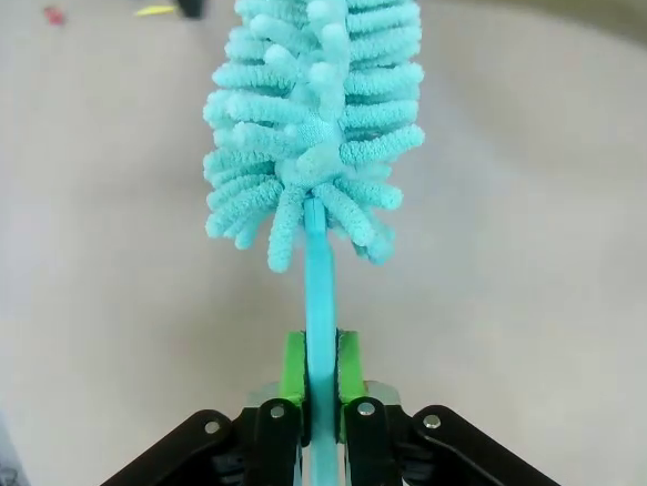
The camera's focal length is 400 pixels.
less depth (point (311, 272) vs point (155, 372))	point (311, 272)
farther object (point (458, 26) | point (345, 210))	point (458, 26)
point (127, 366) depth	228 mm
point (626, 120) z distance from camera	229 mm
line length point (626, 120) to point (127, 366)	390 mm
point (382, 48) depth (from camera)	122 mm
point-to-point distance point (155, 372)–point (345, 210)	180 mm
